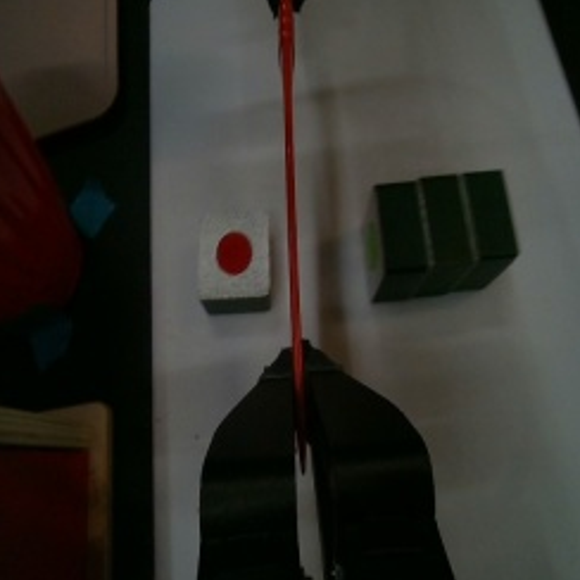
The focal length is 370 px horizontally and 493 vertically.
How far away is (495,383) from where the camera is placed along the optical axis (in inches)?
6.55

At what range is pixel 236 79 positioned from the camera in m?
0.214

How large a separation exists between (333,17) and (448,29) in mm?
68

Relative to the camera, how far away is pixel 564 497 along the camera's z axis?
0.501 ft

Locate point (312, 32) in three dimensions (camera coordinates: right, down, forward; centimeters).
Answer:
(1.4, -11.9, 22.6)

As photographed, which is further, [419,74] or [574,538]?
[419,74]

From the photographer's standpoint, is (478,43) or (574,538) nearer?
(574,538)

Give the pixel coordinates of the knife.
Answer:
[291,184]

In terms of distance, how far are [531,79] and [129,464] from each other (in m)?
0.260

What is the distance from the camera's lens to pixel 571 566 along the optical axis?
147 mm

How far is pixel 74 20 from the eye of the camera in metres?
0.243

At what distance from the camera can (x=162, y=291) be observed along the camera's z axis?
185mm

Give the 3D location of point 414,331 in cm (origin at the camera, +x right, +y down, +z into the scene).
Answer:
(6.0, 1.5, 17.5)

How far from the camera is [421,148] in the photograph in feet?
0.651

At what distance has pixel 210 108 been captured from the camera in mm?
210

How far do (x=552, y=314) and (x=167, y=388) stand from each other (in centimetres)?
18.4

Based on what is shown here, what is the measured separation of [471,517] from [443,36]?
0.639 feet
